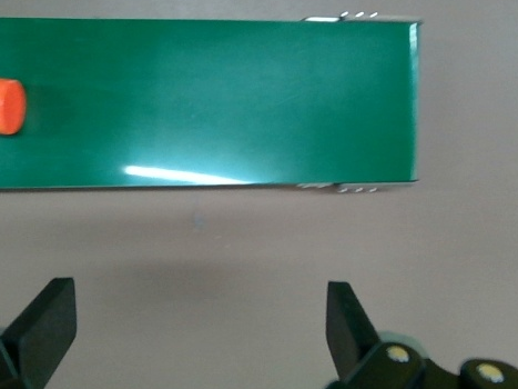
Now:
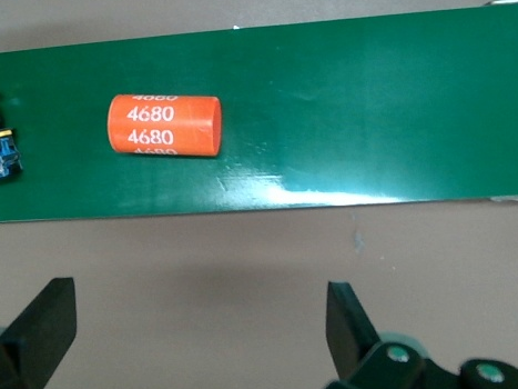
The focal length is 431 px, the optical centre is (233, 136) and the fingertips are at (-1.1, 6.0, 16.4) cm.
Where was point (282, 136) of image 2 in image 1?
[81, 120]
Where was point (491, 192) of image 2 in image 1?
[285, 179]
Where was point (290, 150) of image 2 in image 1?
[87, 134]
